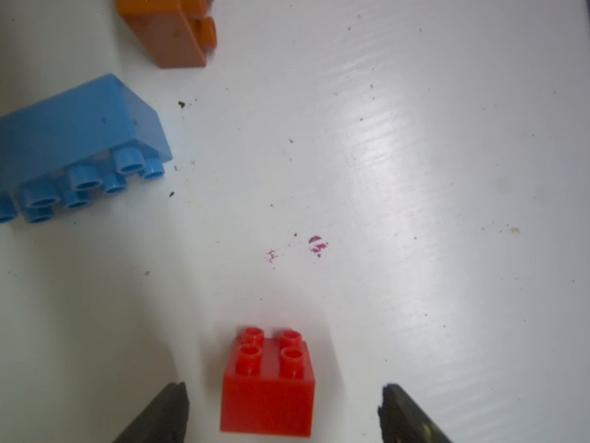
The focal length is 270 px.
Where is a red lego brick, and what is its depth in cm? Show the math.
Position in the image: (266, 389)
Opposite edges: (223, 378), (315, 385)
Span in the image = √((315 − 223)² + (385 − 378)²) = 92 px
True span ≈ 3.1 cm
Depth = focal length × true span / span in the image = 270 × 3.1 / 92 = 9.1 cm
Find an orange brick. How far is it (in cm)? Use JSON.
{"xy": [177, 33], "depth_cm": 9.0}
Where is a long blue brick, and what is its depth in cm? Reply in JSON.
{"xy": [42, 156], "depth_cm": 8.4}
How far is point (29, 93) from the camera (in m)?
0.109
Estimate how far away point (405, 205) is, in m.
0.118
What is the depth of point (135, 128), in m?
0.086
